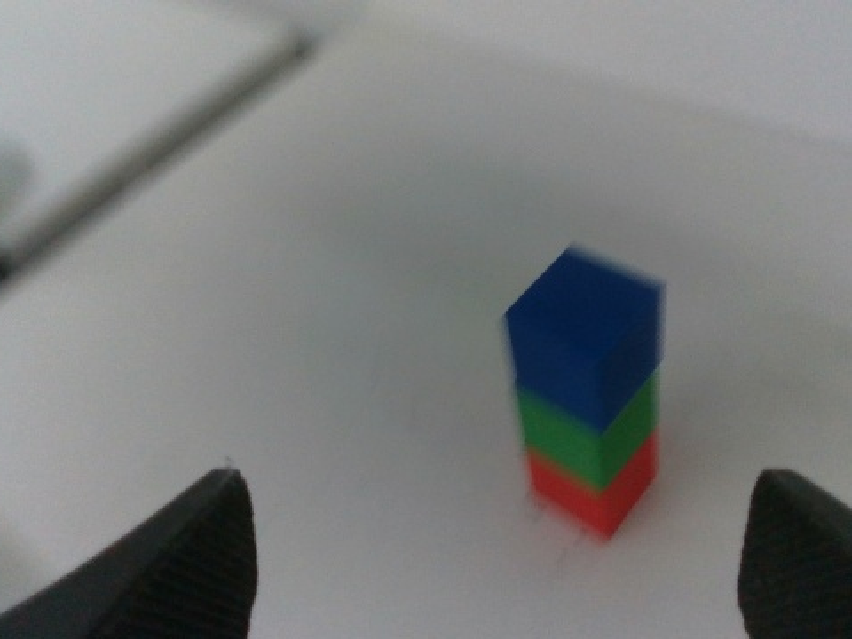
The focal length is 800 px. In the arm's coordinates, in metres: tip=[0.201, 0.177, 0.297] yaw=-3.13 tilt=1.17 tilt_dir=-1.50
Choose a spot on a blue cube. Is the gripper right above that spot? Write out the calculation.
Blue cube: at (586, 334)
Where the gripper would land: below the picture
Offset right in the picture ≈ 0.031 m
Offset up in the picture ≈ 0.173 m
Picture right, in the arm's axes = (cos(yaw), sin(yaw)) = (cos(-3.13), sin(-3.13)) = (-1.000, -0.012)
Picture up, in the arm's axes = (-sin(yaw), cos(yaw)) = (0.012, -1.000)
Move = offset right × picture right + offset up × picture up = 0.031 × (-1.000, -0.012) + 0.173 × (0.012, -1.000) = (-0.029, -0.173) m
Goal = tip + move = (0.201, 0.177) + (-0.029, -0.173) = (0.172, 0.004) m
Length of the move = √((-0.029)² + (-0.173)²) = 0.175 m
Lined up (within 0.02 m)? 0.175 ≥ 0.02, so no
